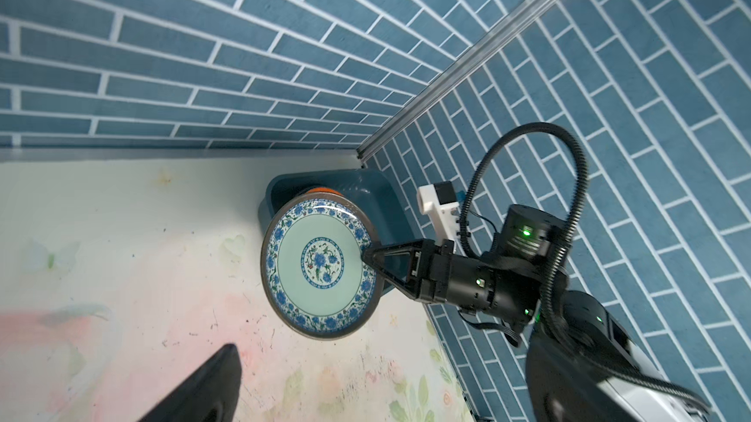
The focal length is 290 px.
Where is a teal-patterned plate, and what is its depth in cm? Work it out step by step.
Location: (322, 287)
Edges: (261, 274), (360, 260)
Apparent span = sqrt((360 - 261)**2 + (274 - 260)**2) = 100 px
Physical span ~ 10.9 cm
Depth = focal length * physical span / apparent span = 290 * 10.9 / 100 = 31.6 cm
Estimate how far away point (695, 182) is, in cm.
47.2
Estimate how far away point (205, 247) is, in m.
0.430
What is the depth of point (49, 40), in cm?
26.8
